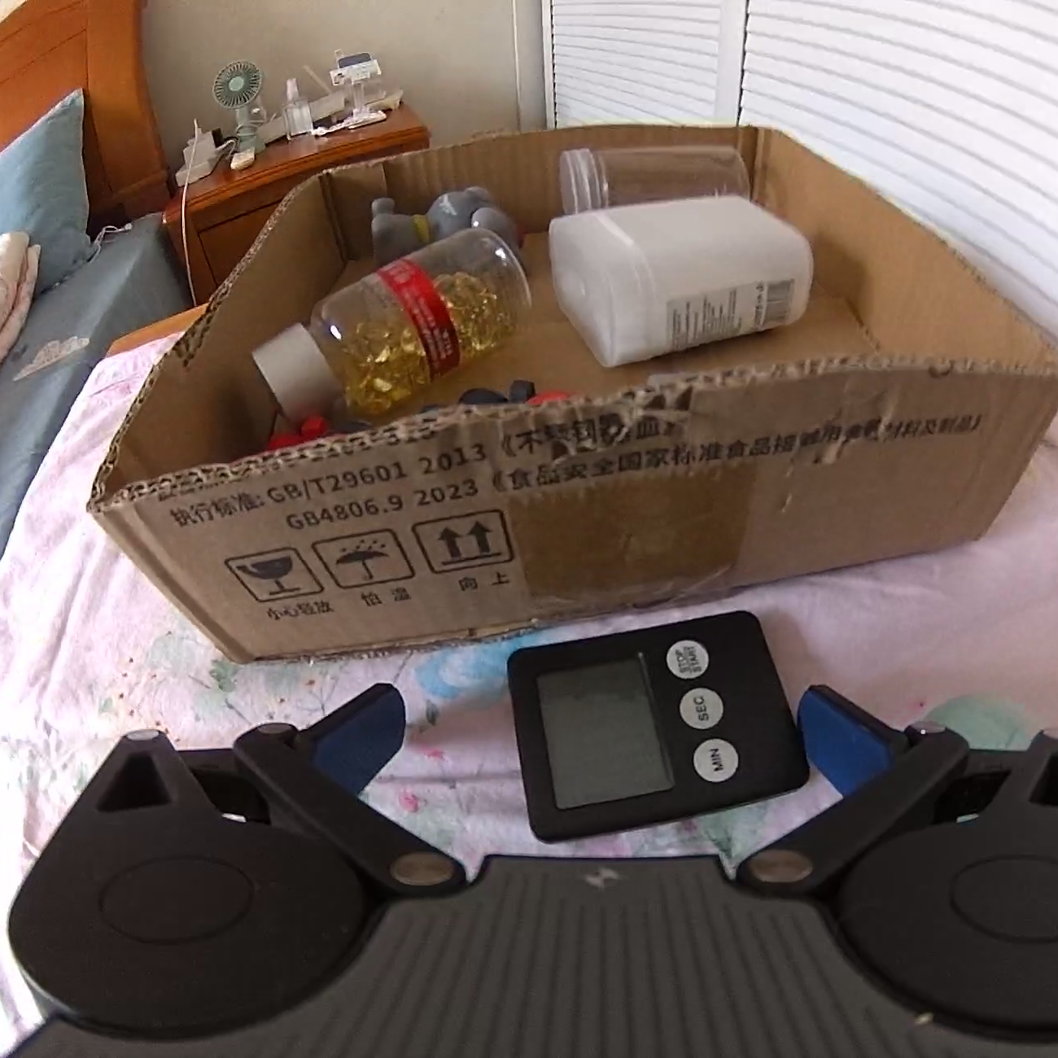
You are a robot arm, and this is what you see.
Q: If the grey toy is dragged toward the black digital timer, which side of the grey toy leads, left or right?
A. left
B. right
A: B. right
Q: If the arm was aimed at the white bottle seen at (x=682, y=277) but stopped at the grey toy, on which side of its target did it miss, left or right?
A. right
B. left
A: B. left
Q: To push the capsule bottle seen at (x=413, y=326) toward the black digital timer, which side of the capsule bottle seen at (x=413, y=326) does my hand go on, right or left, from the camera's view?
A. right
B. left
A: B. left
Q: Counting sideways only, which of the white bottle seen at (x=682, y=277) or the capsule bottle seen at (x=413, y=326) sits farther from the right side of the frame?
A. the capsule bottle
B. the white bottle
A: A. the capsule bottle
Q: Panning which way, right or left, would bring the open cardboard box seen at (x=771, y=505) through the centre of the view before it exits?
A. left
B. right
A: B. right
